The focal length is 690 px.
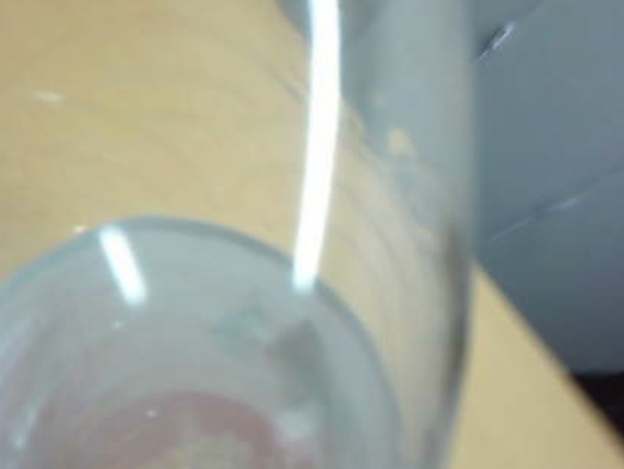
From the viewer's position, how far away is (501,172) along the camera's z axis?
5.726 feet

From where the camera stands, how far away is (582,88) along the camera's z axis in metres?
1.63

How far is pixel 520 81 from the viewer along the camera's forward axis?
5.477 feet

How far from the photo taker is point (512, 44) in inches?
65.09

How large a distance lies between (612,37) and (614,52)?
0.03 metres

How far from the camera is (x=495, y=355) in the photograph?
0.56m

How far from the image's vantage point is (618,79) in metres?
1.59

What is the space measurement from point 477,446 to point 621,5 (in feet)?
4.54

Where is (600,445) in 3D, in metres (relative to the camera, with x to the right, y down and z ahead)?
(0.241, 0.177, 0.604)

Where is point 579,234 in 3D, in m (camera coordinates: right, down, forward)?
(0.639, 0.000, 1.721)

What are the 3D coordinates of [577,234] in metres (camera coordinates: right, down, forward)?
(0.635, 0.000, 1.721)

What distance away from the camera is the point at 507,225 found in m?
1.78

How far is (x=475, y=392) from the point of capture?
1.636 ft

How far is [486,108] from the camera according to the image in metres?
1.72
